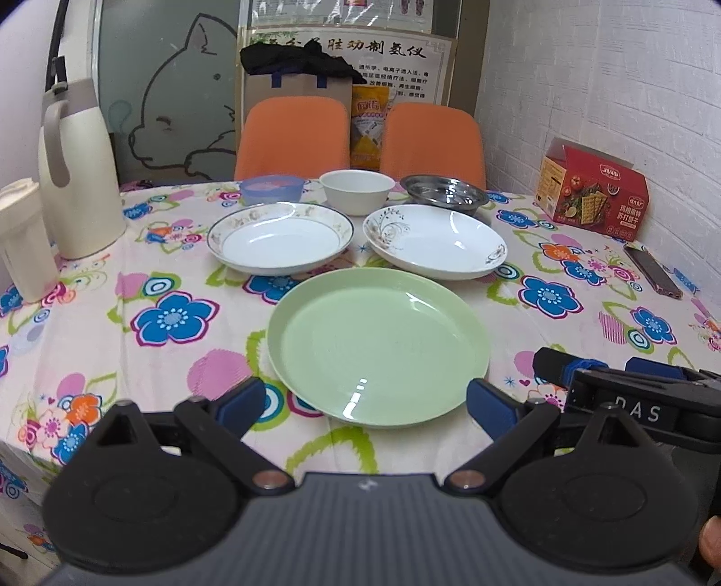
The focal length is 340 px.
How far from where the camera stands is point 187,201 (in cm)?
52.0

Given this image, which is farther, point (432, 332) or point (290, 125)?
point (290, 125)

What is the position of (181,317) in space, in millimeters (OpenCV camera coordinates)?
(-184, 16, 286)

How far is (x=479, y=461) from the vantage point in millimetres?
66

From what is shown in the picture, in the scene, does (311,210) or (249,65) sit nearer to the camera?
(311,210)

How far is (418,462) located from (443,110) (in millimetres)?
1126

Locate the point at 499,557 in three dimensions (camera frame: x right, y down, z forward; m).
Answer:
(0.020, 0.040, 0.038)

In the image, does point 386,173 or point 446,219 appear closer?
point 446,219

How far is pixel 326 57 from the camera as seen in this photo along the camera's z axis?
3.539 ft

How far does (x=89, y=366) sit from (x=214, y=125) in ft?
4.914

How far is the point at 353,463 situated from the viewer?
0.196 m

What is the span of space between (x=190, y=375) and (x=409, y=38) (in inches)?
60.53

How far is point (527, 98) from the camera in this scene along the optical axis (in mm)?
949

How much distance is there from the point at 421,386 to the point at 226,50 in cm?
161.7

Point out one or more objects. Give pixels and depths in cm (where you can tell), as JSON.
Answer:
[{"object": "floral sprig", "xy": [388, 231], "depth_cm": 44.1}, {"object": "gold-rimmed white plate", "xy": [280, 236], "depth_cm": 42.1}, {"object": "cream thermos jug", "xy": [77, 171]}, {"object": "steel bowl", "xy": [444, 191], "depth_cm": 54.7}, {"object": "pale green plate", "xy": [377, 345], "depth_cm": 28.4}, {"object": "blue plastic bowl", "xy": [271, 188]}]

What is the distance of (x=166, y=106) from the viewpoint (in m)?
1.196

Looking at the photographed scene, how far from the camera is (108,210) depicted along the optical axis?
0.367 meters

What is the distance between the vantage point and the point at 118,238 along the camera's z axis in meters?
0.400
